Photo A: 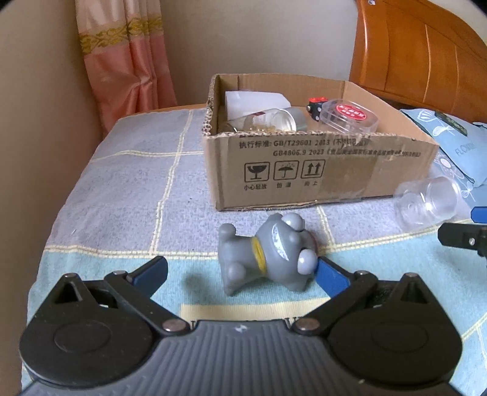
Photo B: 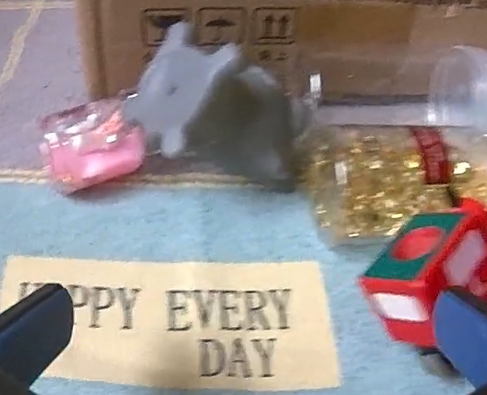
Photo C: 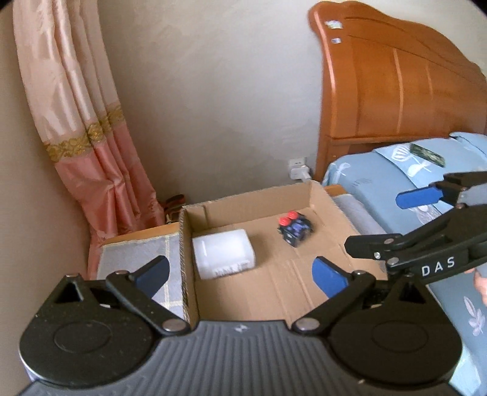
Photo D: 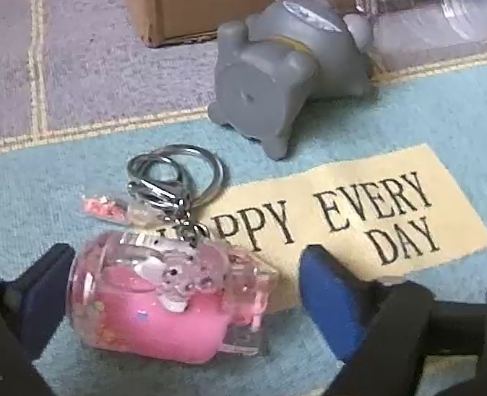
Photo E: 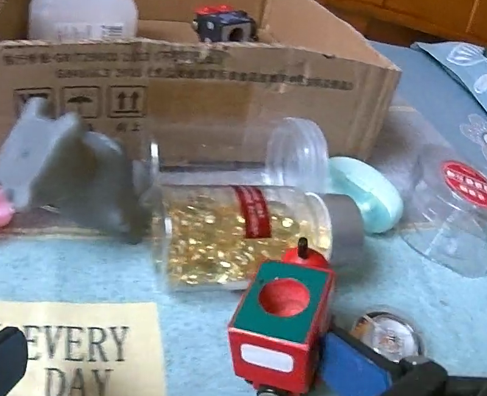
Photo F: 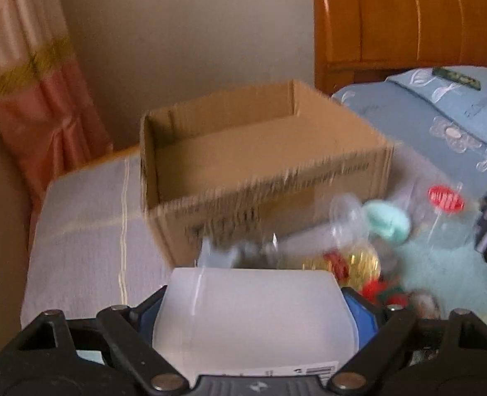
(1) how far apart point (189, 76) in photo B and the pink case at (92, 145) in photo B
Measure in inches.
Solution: about 2.1 inches
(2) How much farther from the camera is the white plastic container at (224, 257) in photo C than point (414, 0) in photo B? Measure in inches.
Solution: 3.2 inches
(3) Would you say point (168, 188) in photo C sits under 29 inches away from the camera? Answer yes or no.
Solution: no
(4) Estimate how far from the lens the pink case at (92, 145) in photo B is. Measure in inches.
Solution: about 8.5 inches
